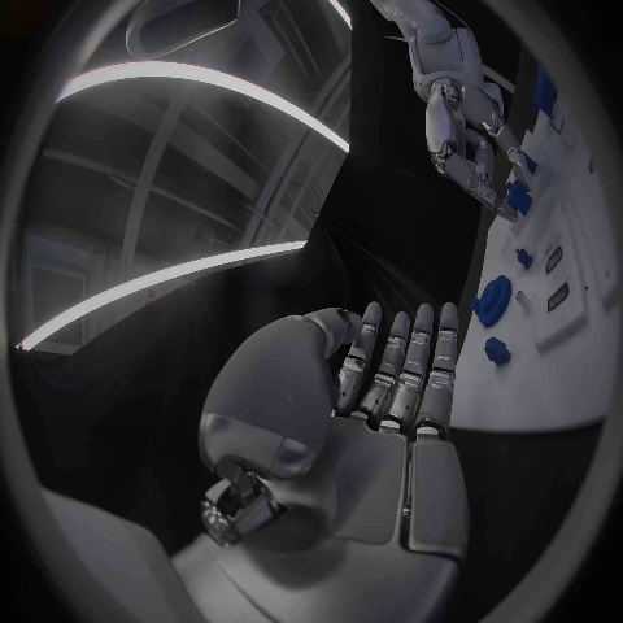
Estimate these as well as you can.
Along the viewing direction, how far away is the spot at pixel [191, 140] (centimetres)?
116.9 centimetres.
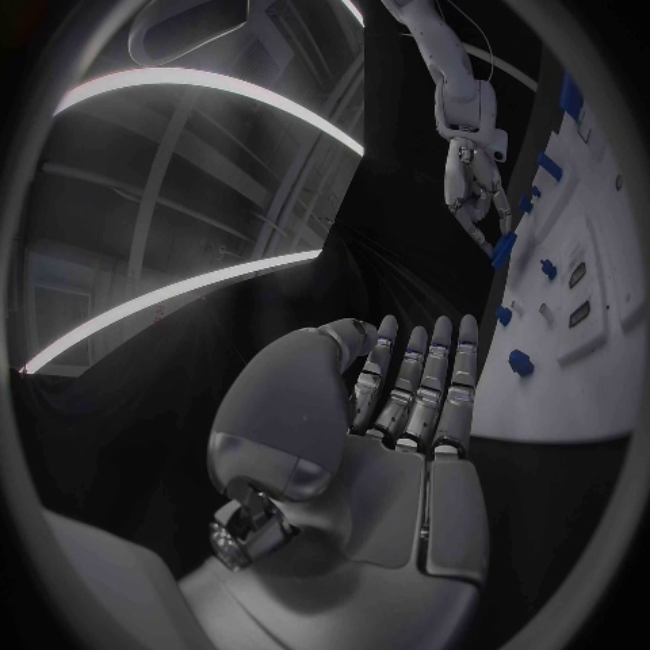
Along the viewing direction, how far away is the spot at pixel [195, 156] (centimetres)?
118.1 centimetres.
